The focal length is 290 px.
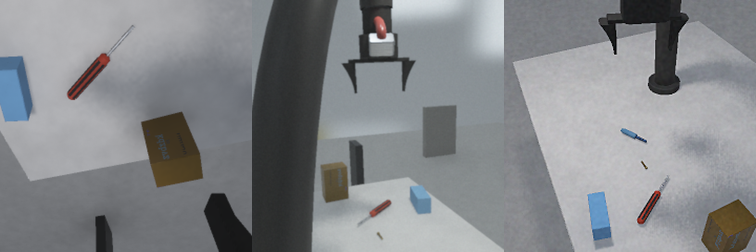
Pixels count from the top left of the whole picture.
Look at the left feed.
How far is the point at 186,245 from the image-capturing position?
6.959ft

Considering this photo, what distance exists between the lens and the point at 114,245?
6.754ft

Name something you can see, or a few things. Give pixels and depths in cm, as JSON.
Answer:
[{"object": "block", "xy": [12, 88], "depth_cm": 34.0}, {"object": "box", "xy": [171, 150], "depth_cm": 38.2}, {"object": "screwdriver", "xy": [93, 69], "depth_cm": 36.4}]

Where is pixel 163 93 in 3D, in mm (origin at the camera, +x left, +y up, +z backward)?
(-51, 45, -415)

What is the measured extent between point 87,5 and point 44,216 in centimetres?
168.8

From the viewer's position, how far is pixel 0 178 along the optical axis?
153.8cm

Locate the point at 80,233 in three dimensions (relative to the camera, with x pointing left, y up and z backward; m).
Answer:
(0.315, -0.733, -1.935)

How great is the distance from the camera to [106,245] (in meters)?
1.662

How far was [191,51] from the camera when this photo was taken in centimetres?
38.0

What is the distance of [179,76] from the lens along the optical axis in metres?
0.400

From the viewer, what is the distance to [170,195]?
1.749 metres

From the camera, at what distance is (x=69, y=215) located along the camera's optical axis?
179.7cm
